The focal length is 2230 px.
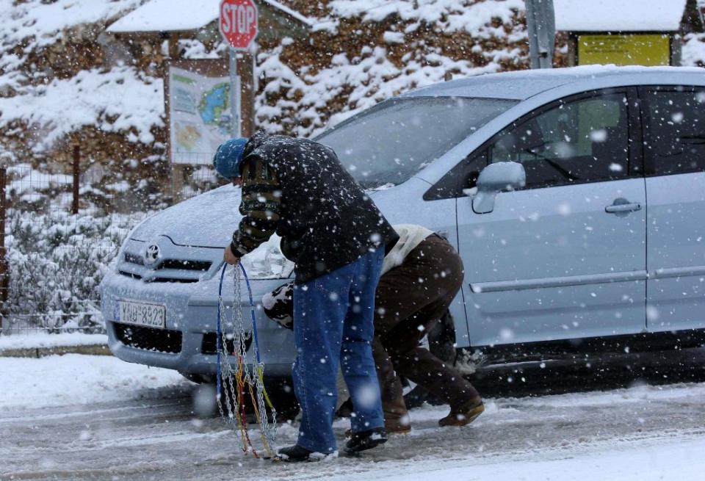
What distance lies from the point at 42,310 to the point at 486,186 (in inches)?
255

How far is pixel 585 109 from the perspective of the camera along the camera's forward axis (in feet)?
39.7

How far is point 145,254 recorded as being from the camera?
11.4 metres

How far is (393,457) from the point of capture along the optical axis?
9.60 meters

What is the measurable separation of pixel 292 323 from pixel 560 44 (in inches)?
1038

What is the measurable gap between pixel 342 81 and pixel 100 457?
2696 centimetres

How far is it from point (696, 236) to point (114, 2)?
103 feet

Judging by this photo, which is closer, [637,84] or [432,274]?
[432,274]

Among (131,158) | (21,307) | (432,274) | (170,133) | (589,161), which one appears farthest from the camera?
(131,158)

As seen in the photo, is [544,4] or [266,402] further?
[544,4]

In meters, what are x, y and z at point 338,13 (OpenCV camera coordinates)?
(-0.23, -3.86, 37.91)

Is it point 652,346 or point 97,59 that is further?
point 97,59

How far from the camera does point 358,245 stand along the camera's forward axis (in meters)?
9.13

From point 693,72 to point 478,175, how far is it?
2.09 m

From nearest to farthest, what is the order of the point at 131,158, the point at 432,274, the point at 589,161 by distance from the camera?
the point at 432,274
the point at 589,161
the point at 131,158

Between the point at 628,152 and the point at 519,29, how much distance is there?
79.4 feet

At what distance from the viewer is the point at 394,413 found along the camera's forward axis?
33.8ft

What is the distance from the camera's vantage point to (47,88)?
40.2m

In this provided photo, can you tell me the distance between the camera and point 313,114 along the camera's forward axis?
36.5 meters

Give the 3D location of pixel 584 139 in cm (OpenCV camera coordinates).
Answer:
(125, -54, 1200)

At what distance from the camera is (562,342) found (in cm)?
1164

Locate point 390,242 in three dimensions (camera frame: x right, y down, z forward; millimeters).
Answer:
(163, 9, 9586)

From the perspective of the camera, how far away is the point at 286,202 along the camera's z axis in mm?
8969
